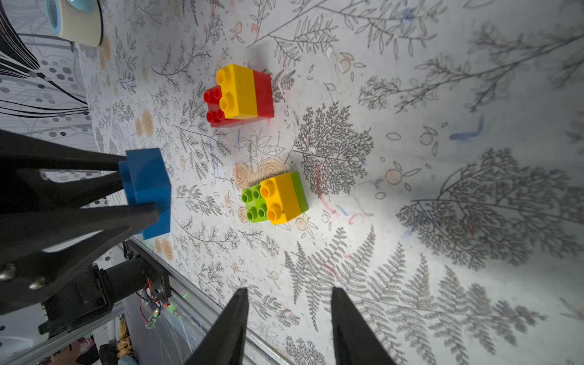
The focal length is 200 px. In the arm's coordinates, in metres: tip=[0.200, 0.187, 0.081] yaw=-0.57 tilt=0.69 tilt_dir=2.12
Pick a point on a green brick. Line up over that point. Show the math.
Green brick: pixel (301, 196)
Spot straight below the gripper: (347, 241)
Gap right in the image ≈ -0.037 m
Gap up in the image ≈ 0.026 m
Image right, in the arm's axes = (cos(yaw), sin(yaw)) = (cos(-0.57), sin(-0.57)) = (0.842, -0.540)
Image up, in the arm's axes = (-sin(yaw), cos(yaw)) = (0.540, 0.842)
Move = gap right × image right + gap up × image up = -0.037 × (0.842, -0.540) + 0.026 × (0.540, 0.842) = (-0.017, 0.042) m
Target = tip + move = (0.200, 0.187) + (-0.017, 0.042) = (0.183, 0.229) m
Length of the move = √((-0.017)² + 0.042²) = 0.045 m
Lined up to begin with (within 0.02 m)? 0.045 ≥ 0.02, so no
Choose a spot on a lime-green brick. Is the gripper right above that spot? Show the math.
Lime-green brick: pixel (254, 202)
Spot straight below the gripper: (347, 241)
Gap right in the image ≈ -0.087 m
Gap up in the image ≈ 0.015 m
Image right, in the arm's axes = (cos(yaw), sin(yaw)) = (cos(-0.57), sin(-0.57)) = (0.842, -0.540)
Image up, in the arm's axes = (-sin(yaw), cos(yaw)) = (0.540, 0.842)
Move = gap right × image right + gap up × image up = -0.087 × (0.842, -0.540) + 0.015 × (0.540, 0.842) = (-0.065, 0.060) m
Target = tip + move = (0.200, 0.187) + (-0.065, 0.060) = (0.135, 0.247) m
Length of the move = √((-0.065)² + 0.060²) = 0.088 m
Lined up (within 0.02 m)? 0.088 ≥ 0.02, so no
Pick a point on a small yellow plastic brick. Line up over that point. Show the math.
Small yellow plastic brick: pixel (238, 105)
Spot straight below the gripper: (347, 241)
Gap right in the image ≈ -0.067 m
Gap up in the image ≈ 0.089 m
Image right, in the arm's axes = (cos(yaw), sin(yaw)) = (cos(-0.57), sin(-0.57)) = (0.842, -0.540)
Image up, in the arm's axes = (-sin(yaw), cos(yaw)) = (0.540, 0.842)
Move = gap right × image right + gap up × image up = -0.067 × (0.842, -0.540) + 0.089 × (0.540, 0.842) = (-0.008, 0.111) m
Target = tip + move = (0.200, 0.187) + (-0.008, 0.111) = (0.192, 0.298) m
Length of the move = √((-0.008)² + 0.111²) = 0.111 m
Lined up to begin with (within 0.02 m)? 0.111 ≥ 0.02, so no
